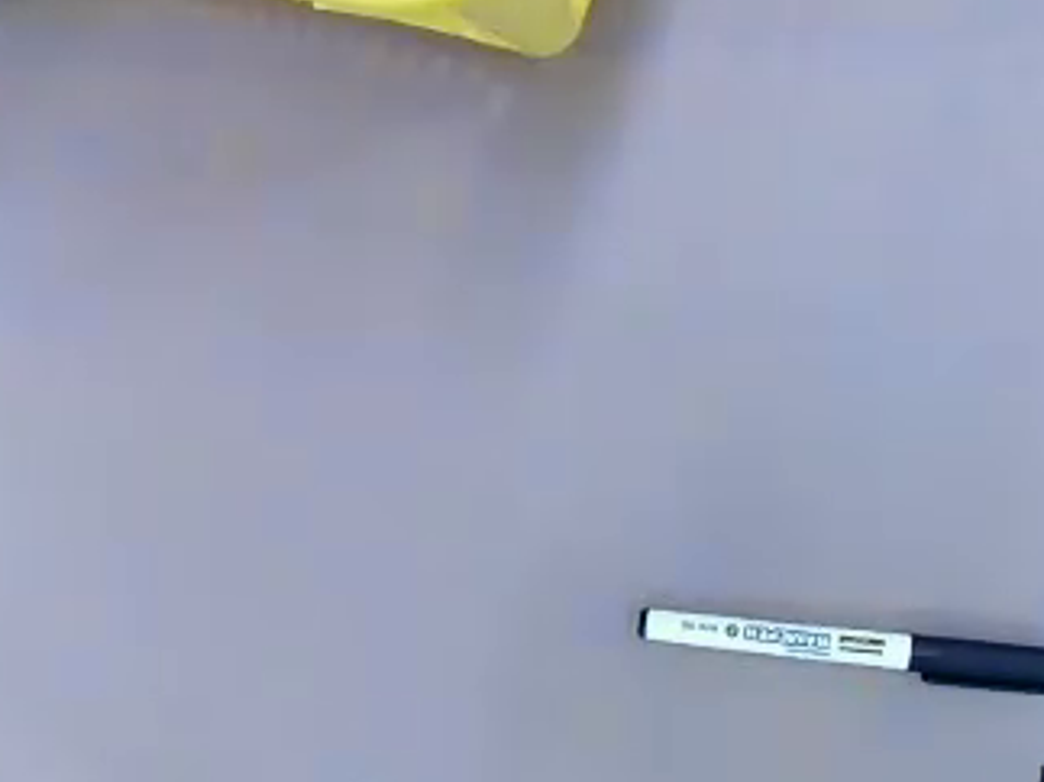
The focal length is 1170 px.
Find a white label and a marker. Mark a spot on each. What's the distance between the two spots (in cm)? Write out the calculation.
White label: pixel (751, 634), depth ≈ 37.3 cm
Marker: pixel (951, 664), depth ≈ 36.3 cm
Gap in the image plane ≈ 6.4 cm
Depth gap = 37.3 − 36.3 = 1.0 cm
Total distance = √(gap in the image plane² + depth gap²) = √(6.4² + 1.0²) = 6.5 cm
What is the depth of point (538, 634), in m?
0.384
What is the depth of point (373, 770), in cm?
39.3
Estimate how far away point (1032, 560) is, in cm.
36.8
